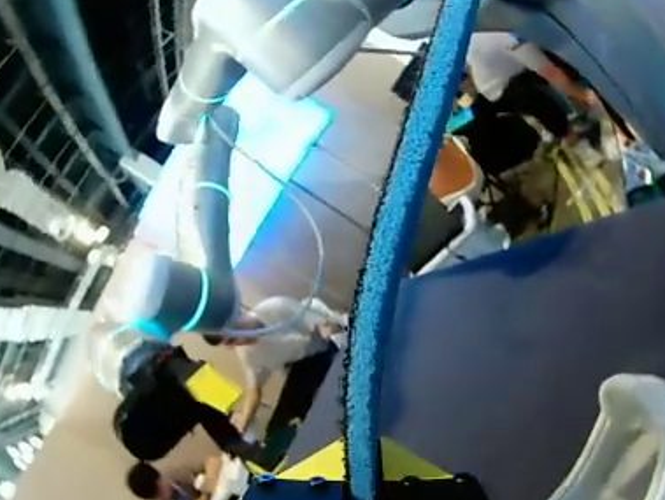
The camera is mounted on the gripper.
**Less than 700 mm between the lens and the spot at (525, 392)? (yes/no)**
yes

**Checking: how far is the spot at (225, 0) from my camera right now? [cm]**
32.2 cm or so.

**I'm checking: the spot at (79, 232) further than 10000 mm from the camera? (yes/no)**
no

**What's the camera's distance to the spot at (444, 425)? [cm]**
It's 45.0 cm away.

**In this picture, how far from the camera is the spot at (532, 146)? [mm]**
Depth: 2283 mm.

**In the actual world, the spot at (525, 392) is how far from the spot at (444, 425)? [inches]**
approx 5.5 in

